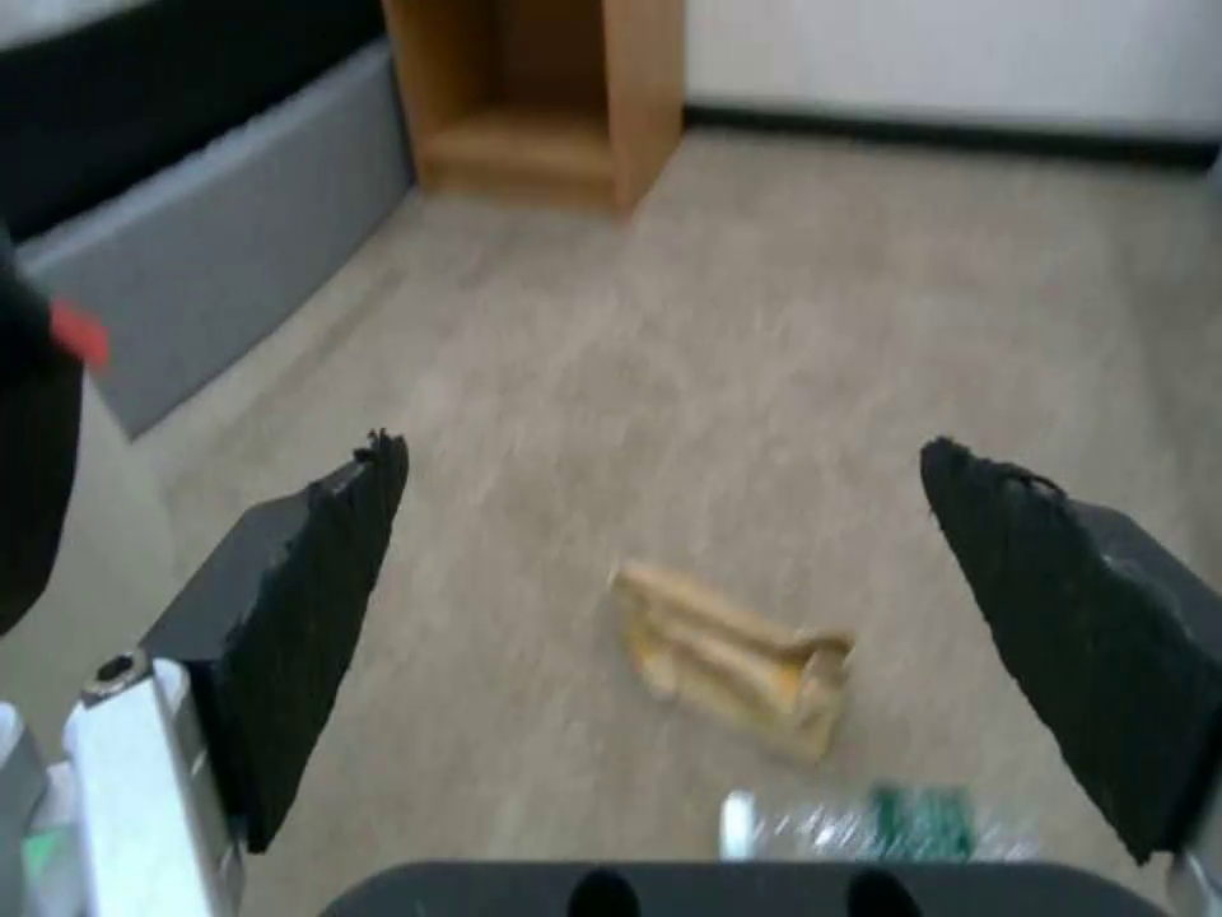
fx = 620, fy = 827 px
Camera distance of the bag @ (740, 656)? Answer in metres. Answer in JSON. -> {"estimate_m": 0.459}
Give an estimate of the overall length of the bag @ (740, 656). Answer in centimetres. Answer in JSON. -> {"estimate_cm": 17.6}
